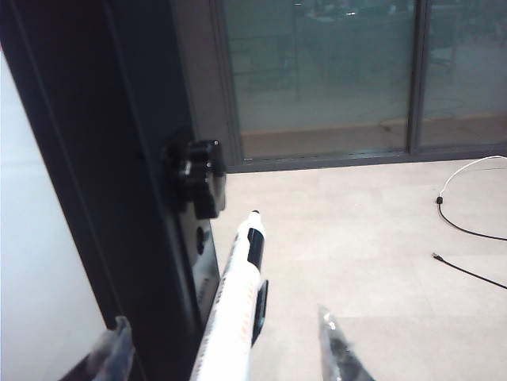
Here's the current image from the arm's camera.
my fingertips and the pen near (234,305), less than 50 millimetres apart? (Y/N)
Y
